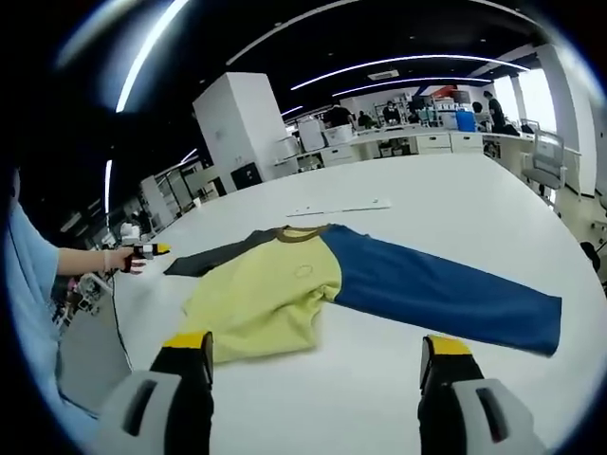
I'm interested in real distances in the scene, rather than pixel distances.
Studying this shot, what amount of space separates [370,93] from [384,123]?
1474 millimetres

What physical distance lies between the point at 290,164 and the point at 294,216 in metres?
2.78

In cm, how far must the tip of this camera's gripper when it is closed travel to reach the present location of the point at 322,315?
11.9

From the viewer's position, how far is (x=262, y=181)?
8.832 ft

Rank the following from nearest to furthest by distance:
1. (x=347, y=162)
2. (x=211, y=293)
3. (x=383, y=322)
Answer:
(x=383, y=322) < (x=211, y=293) < (x=347, y=162)

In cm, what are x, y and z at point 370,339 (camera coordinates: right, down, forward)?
(6.0, 10.2, 19.0)

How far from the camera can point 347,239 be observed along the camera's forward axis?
364 mm

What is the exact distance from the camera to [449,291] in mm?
196

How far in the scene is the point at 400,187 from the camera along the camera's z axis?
52.1 centimetres

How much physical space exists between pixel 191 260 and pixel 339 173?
69.6cm

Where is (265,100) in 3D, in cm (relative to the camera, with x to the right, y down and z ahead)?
(-80.4, -235.4, 257.9)

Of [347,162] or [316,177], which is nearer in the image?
[316,177]

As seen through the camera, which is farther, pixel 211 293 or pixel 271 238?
pixel 271 238

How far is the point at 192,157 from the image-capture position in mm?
4973

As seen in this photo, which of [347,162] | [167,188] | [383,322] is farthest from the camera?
[167,188]

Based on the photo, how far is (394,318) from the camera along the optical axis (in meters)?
0.20

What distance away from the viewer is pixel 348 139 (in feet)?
7.13

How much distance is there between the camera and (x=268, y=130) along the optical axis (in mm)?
2711

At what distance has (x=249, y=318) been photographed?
0.781 ft

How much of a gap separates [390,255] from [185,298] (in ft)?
1.40

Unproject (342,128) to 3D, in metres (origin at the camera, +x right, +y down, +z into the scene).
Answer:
(0.337, -1.364, 2.066)

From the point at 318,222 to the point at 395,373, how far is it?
383mm

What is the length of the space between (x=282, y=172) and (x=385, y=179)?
2.62 m

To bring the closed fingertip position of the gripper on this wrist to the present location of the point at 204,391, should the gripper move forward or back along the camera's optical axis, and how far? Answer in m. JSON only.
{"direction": "back", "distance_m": 0.071}

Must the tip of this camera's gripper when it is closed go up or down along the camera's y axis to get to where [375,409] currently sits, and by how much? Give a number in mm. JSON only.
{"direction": "down", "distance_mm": 89}

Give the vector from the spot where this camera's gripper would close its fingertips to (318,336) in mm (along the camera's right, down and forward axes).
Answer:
(-7, 52, 88)
